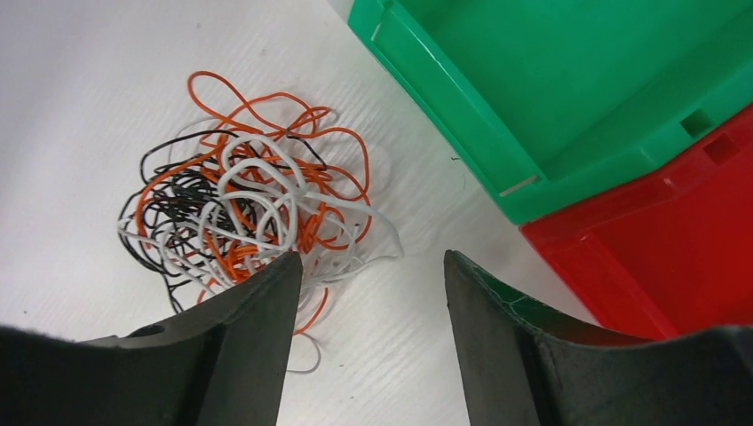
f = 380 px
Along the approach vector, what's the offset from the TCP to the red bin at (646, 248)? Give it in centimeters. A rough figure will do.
About 2 cm.

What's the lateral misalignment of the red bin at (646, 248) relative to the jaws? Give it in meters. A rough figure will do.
Right 0.13 m.

